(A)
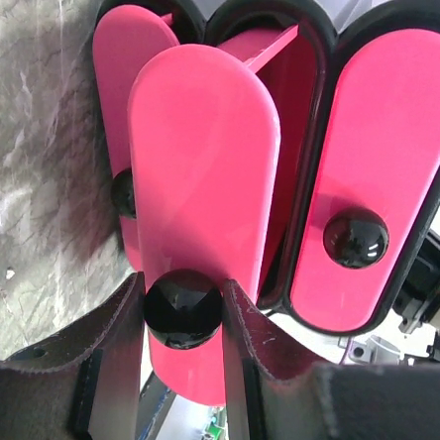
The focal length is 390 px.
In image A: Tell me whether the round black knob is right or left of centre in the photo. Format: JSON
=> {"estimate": "right"}
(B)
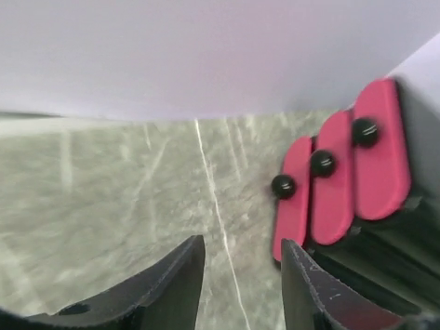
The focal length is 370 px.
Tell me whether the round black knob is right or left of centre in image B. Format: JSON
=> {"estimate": "right"}
